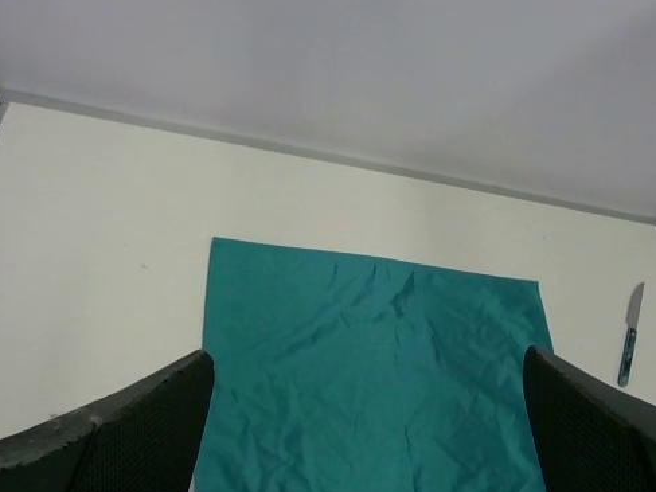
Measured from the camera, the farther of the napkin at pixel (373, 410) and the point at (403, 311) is the point at (403, 311).
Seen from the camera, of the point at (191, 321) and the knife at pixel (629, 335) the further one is the knife at pixel (629, 335).
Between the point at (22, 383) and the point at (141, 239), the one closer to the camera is the point at (22, 383).
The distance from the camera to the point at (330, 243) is 0.730 metres.
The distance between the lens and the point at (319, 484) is 0.545 metres.
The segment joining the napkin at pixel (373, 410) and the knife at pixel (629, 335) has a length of 0.468 metres.
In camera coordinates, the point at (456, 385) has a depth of 0.656 metres.
